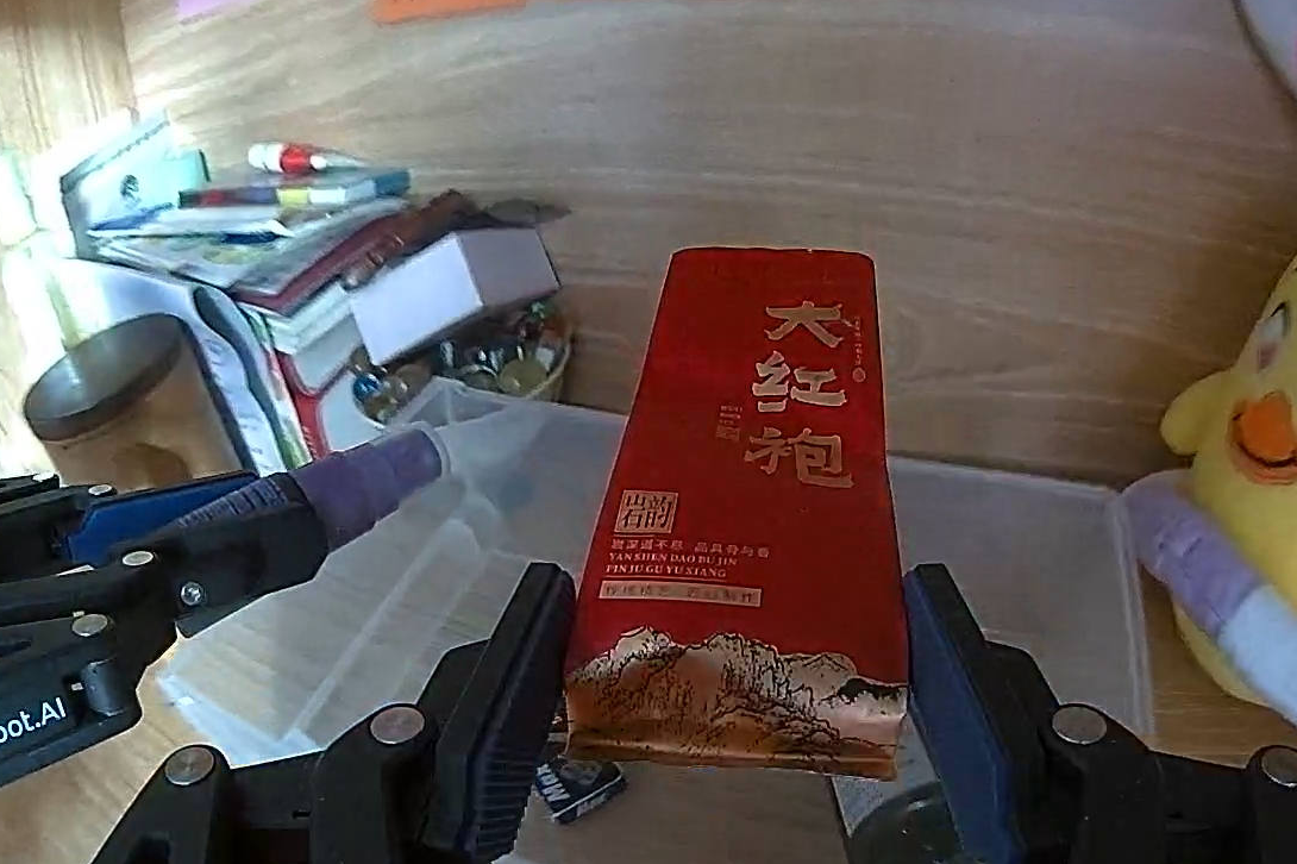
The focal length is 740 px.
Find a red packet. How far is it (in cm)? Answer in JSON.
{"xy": [741, 592], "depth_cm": 11.7}
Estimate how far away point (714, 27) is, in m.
0.274
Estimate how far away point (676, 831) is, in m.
0.200
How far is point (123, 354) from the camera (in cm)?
23.7
